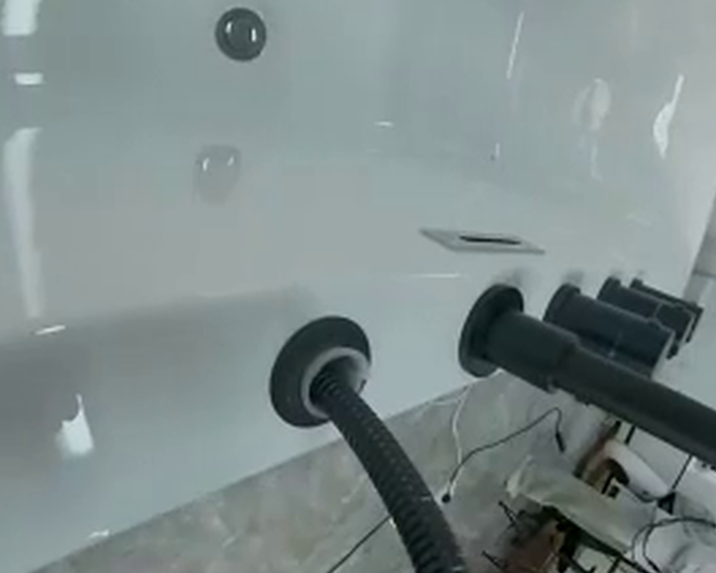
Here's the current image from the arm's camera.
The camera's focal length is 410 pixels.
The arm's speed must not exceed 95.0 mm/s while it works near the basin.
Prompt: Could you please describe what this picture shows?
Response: The picture shows a glossy, pale basin resembling a bathtub, with dark fittings and a hose along its rim, and cables and other clutter on the floor beside it.

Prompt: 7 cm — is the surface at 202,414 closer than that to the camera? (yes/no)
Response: no

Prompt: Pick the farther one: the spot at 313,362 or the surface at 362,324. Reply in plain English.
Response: The farther one is the surface at 362,324.

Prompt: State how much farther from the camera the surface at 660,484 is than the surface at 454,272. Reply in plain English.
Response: The gap is 127.6 cm.

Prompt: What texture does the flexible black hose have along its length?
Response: Ribbed, with ring-like ridges

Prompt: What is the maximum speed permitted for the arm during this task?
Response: The maximum permitted speed is 95.0 mm/s.

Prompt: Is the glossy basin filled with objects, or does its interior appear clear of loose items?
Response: The interior of the basin appears clear of loose items.

